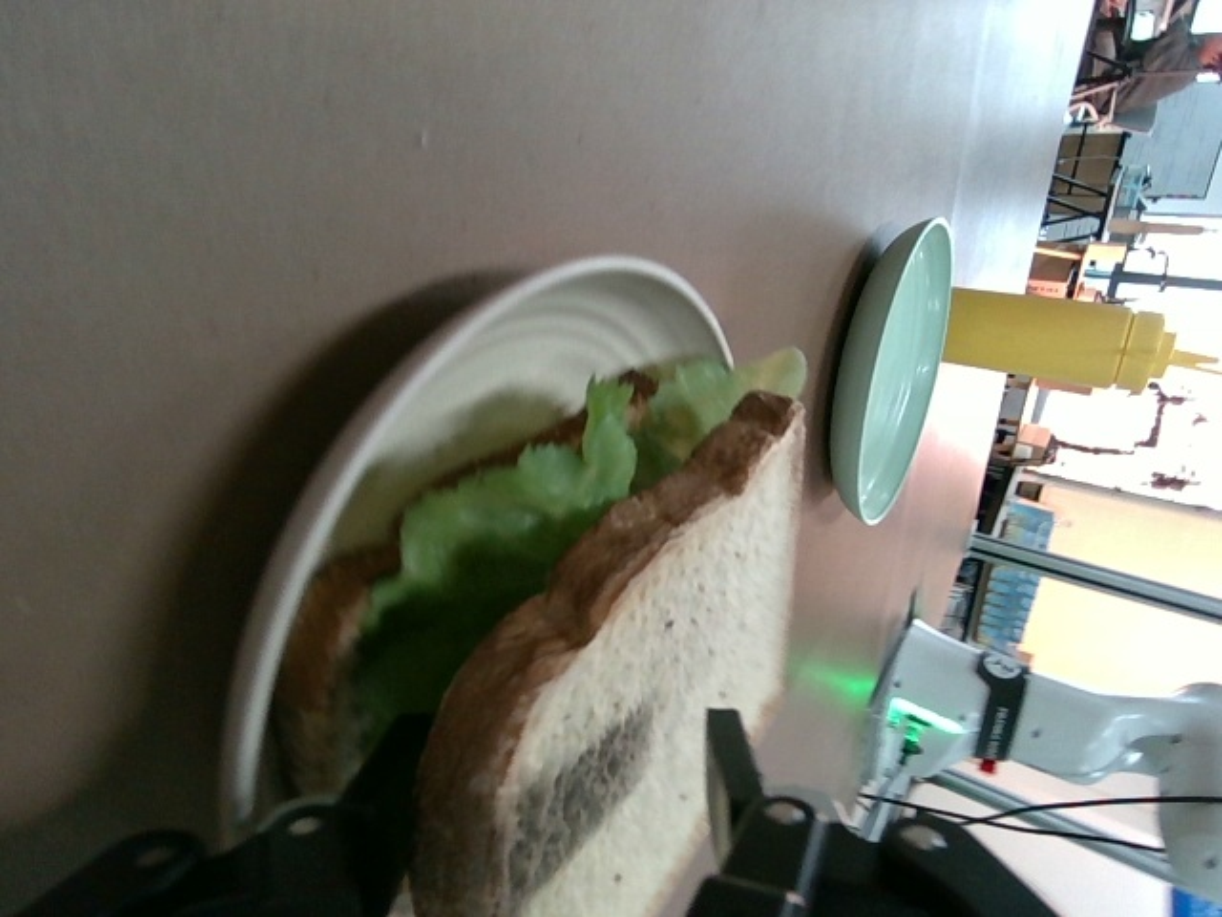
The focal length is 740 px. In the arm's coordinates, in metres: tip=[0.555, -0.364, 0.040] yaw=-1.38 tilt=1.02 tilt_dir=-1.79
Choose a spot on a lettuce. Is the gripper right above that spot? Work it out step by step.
Lettuce: pixel (499, 553)
Spot straight below the gripper: (570, 746)
Offset right in the picture ≈ 0.007 m (measured parallel to the ground, though from here the point appears left of the landing spot)
Offset up in the picture ≈ 0.039 m
Picture right, in the arm's axes = (cos(yaw), sin(yaw)) = (cos(-1.38), sin(-1.38)) = (0.190, -0.982)
Picture up, in the arm's axes = (-sin(yaw), cos(yaw)) = (0.982, 0.190)
Move = offset right × picture right + offset up × picture up = 0.007 × (0.190, -0.982) + 0.039 × (0.982, 0.190) = (0.040, 0.001) m
Goal = tip + move = (0.555, -0.364) + (0.040, 0.001) = (0.595, -0.363) m
Distance to move = √(0.040² + 0.001²) = 0.040 m
Lined up (within 0.02 m)? 0.040 ≥ 0.02, so no
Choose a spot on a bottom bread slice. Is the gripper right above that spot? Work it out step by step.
Bottom bread slice: pixel (316, 650)
Spot straight below the gripper: (570, 746)
Offset right in the picture ≈ -0.034 m
Offset up in the picture ≈ 0.035 m
Picture right, in the arm's axes = (cos(yaw), sin(yaw)) = (cos(-1.38), sin(-1.38)) = (0.190, -0.982)
Picture up, in the arm's axes = (-sin(yaw), cos(yaw)) = (0.982, 0.190)
Move = offset right × picture right + offset up × picture up = -0.034 × (0.190, -0.982) + 0.035 × (0.982, 0.190) = (0.028, 0.040) m
Goal = tip + move = (0.555, -0.364) + (0.028, 0.040) = (0.583, -0.324) m
Distance to move = √(0.028² + 0.040²) = 0.049 m
Lined up (within 0.02 m)? 0.049 ≥ 0.02, so no
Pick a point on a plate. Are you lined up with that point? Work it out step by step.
Plate: pixel (478, 363)
Spot straight below the gripper: (570, 746)
Offset right in the picture ≈ 0.025 m (measured parallel to the ground, though from here the point appears left of the landing spot)
Offset up in the picture ≈ 0.075 m
Picture right, in the arm's axes = (cos(yaw), sin(yaw)) = (cos(-1.38), sin(-1.38)) = (0.190, -0.982)
Picture up, in the arm's axes = (-sin(yaw), cos(yaw)) = (0.982, 0.190)
Move = offset right × picture right + offset up × picture up = 0.025 × (0.190, -0.982) + 0.075 × (0.982, 0.190) = (0.078, -0.010) m
Goal = tip + move = (0.555, -0.364) + (0.078, -0.010) = (0.633, -0.374) m
Distance to move = √(0.078² + (-0.010)²) = 0.079 m
Lined up (within 0.02 m)? 0.079 ≥ 0.02, so no
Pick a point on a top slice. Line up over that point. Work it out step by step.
Top slice: pixel (631, 650)
Spot straight below the gripper: (570, 746)
Offset right in the picture ≈ 0.001 m
Offset up in the picture ≈ 0.032 m
Picture right, in the arm's axes = (cos(yaw), sin(yaw)) = (cos(-1.38), sin(-1.38)) = (0.190, -0.982)
Picture up, in the arm's axes = (-sin(yaw), cos(yaw)) = (0.982, 0.190)
Move = offset right × picture right + offset up × picture up = 0.001 × (0.190, -0.982) + 0.032 × (0.982, 0.190) = (0.032, 0.005) m
Goal = tip + move = (0.555, -0.364) + (0.032, 0.005) = (0.587, -0.359) m
Distance to move = √(0.032² + 0.005²) = 0.032 m
Lined up already (within 0.02 m)? 0.032 ≥ 0.02, so no
